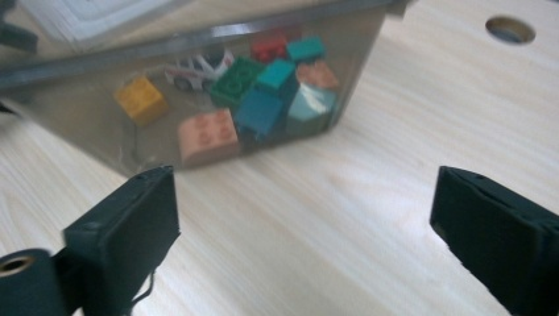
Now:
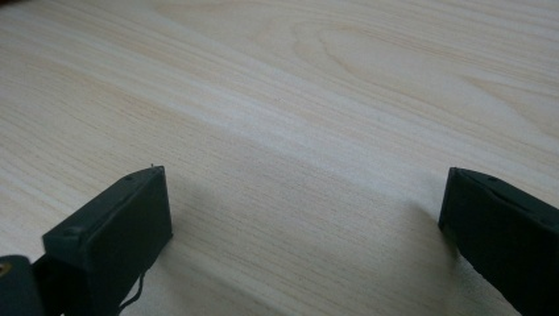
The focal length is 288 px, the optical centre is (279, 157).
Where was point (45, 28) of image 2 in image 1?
[260, 182]
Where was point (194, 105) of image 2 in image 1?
[357, 274]
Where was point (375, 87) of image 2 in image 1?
[479, 290]
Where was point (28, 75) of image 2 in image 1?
[254, 221]
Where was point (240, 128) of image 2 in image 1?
[386, 300]
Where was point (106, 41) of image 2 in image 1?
[299, 203]
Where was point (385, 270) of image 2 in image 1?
out of view
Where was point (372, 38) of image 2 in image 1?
hidden
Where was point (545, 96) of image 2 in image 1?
out of view
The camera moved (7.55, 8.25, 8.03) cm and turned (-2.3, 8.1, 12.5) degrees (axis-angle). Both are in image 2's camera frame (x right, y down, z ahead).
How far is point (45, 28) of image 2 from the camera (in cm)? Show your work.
Match in image 1: (260, 182)
Lens distortion: small
Without the rotation = (260, 182) rotated by (2.3, -8.1, -12.5) degrees = (224, 179)
Disparity in x = 224 - 45 = 179 px
Pixels from centre = 224 - 279 = -55 px
Depth = (focal length · move right - pixels from centre · move ahead) / disparity = (288 · 7.55 - (-55) · 8.03) / 179 = (2174.4 - (-441.65)) / 179 = 2616.05 / 179 = 14.6 cm
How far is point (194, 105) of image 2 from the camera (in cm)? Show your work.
Match in image 1: (357, 274)
Lens distortion: small
Without the rotation = (357, 274) rotated by (2.3, -8.1, -12.5) degrees = (335, 243)
Disparity in x = 335 - 194 = 141 px
Pixels from centre = 335 - 279 = 56 px
Depth = (focal length · move right - pixels from centre · move ahead) / disparity = (288 · 7.55 - 56 · 8.03) / 141 = (2174.4 - 449.68) / 141 = 1724.72 / 141 = 12.2 cm
